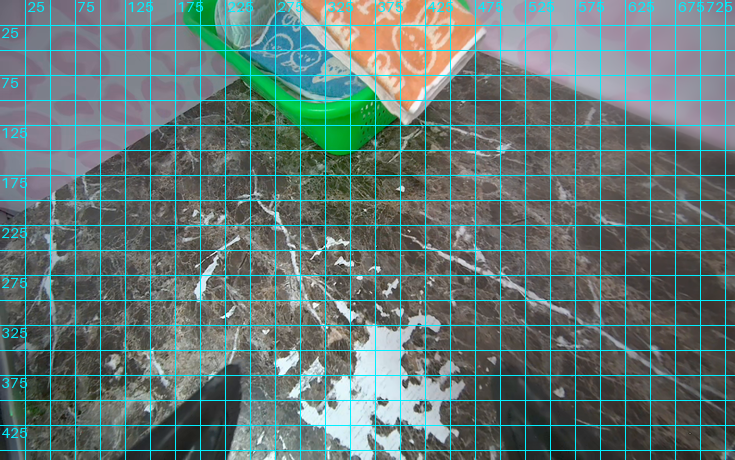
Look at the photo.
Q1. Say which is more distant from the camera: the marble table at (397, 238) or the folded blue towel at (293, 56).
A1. The folded blue towel is more distant.

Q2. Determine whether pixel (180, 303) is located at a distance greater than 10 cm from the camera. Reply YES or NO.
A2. YES.

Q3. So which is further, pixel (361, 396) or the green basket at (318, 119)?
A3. It would be the green basket at (318, 119).

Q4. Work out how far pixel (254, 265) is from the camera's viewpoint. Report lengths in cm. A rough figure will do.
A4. That's 29 cm.

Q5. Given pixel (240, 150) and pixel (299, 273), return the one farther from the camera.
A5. I'd go with pixel (240, 150).

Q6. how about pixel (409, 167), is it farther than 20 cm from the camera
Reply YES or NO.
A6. YES.

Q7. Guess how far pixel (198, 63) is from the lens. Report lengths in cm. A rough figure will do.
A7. 46 cm from the camera.

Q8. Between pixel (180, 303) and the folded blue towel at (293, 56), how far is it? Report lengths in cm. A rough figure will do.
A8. roughly 36 cm

